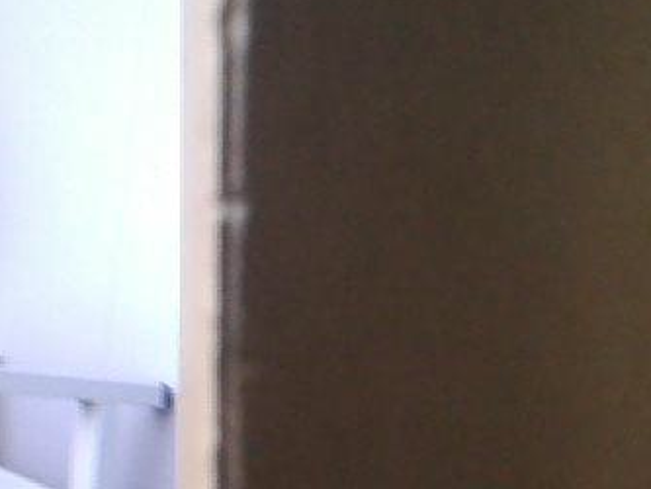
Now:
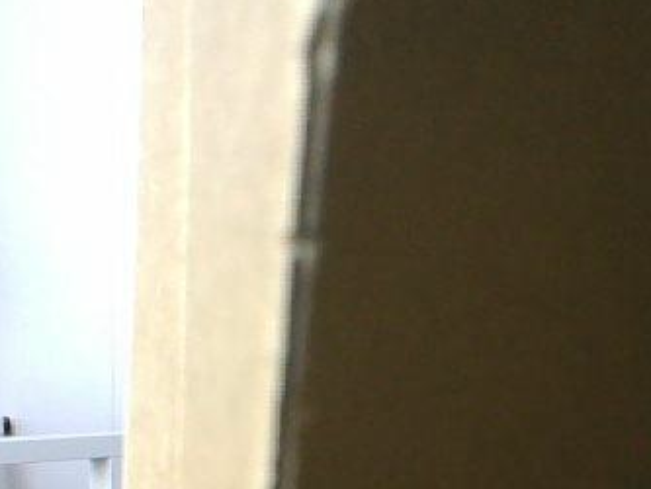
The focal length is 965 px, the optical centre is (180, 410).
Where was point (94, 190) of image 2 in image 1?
[113, 126]
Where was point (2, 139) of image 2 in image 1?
[22, 64]
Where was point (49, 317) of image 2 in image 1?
[51, 251]
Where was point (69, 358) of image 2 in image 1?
[67, 294]
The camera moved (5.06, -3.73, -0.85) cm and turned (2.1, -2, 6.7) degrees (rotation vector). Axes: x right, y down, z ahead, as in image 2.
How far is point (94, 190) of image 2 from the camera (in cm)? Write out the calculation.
Same point in image 1: (113, 126)
Lens distortion: small
Without the rotation = (113, 126) rotated by (-2.1, 2, -6.7) degrees = (117, 172)
Disparity in x = 117 - 94 = 23 px
Pixels from centre = 117 - 180 = -63 px
Depth = (focal length * move right - pixels from centre * move ahead) / disparity = (965 * 5.06 - (-63) * (-0.85)) / 23 = (4882.9 - 53.55) / 23 = 4829.35 / 23 = 210.0 cm
